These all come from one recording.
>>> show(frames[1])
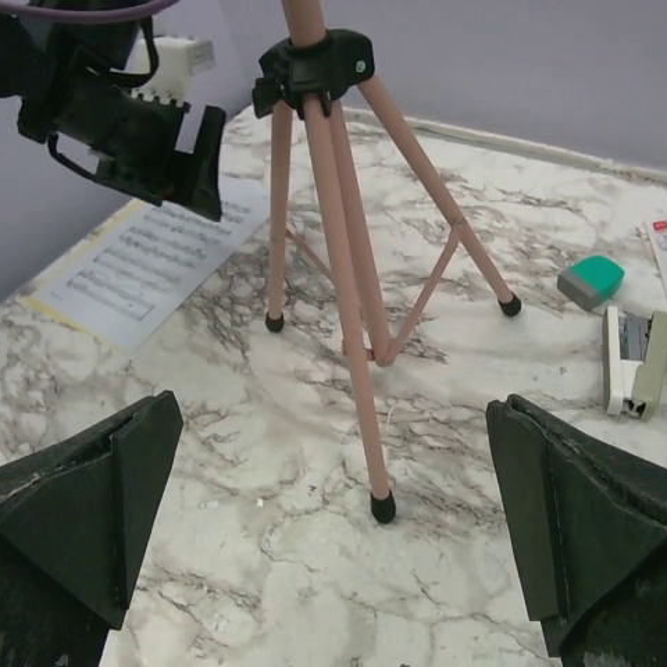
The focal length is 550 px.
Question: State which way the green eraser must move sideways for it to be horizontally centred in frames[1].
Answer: Left.

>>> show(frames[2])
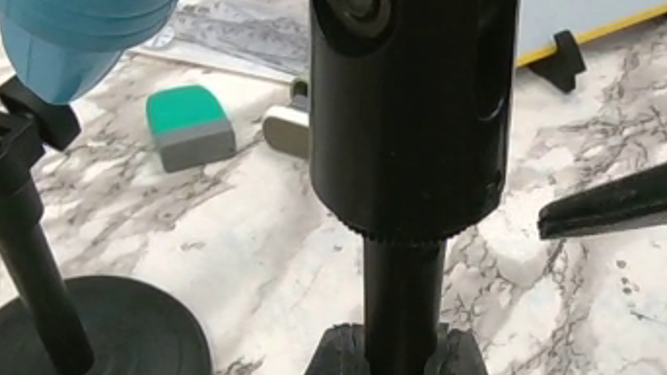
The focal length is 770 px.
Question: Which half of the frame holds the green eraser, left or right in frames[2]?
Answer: Left.

